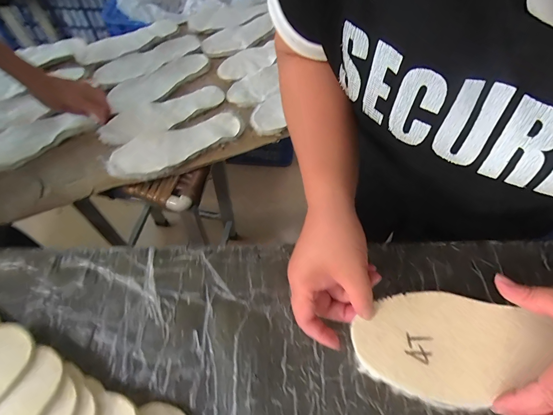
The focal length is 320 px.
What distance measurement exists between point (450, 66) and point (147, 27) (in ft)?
2.859

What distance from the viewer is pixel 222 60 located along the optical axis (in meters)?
0.794

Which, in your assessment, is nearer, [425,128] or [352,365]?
[425,128]

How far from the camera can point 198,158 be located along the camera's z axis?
0.639 metres

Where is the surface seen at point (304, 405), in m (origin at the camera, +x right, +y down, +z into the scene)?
(0.026, 0.178, 0.291)

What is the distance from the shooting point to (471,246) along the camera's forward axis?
0.366 metres

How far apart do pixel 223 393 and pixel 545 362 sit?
0.272 metres

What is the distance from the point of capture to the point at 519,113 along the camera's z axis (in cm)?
21.9

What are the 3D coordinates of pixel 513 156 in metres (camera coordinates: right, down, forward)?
(0.175, -0.038, 0.238)

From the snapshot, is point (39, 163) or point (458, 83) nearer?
point (458, 83)

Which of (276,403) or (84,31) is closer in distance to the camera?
(276,403)

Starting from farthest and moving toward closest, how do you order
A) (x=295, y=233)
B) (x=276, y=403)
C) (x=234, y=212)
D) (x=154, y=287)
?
(x=295, y=233)
(x=234, y=212)
(x=154, y=287)
(x=276, y=403)

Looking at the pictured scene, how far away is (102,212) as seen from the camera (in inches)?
33.86

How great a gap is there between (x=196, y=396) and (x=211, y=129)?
1.646 feet

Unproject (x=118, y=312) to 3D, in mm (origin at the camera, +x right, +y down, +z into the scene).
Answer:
(-157, 105, 321)

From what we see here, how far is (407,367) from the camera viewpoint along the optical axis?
0.274 metres

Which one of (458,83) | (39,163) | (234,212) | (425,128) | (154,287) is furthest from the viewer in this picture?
(234,212)

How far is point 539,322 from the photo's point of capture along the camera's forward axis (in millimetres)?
280

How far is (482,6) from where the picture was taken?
7.34 inches

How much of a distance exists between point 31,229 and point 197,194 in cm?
41.9

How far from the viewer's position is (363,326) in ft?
0.957

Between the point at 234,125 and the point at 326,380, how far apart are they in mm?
513

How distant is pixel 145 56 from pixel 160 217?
575mm
